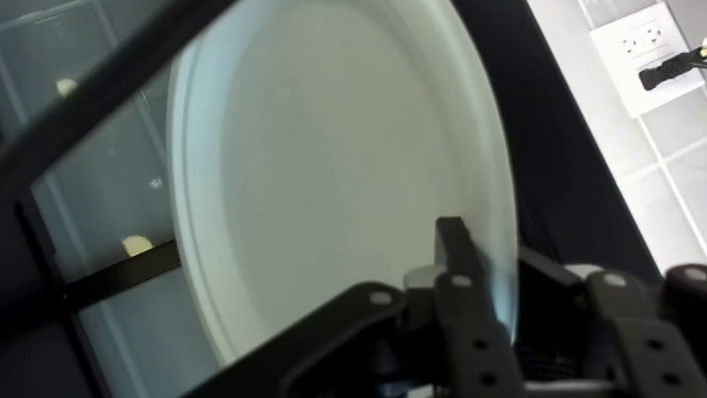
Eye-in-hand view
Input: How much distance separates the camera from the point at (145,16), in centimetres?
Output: 60.5
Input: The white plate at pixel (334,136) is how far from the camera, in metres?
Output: 0.216
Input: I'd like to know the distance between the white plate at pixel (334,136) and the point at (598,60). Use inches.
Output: 23.1
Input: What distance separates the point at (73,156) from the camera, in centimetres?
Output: 57.7
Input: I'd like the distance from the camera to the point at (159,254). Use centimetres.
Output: 57.3
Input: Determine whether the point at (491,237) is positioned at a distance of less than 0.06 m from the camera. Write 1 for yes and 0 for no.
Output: 0
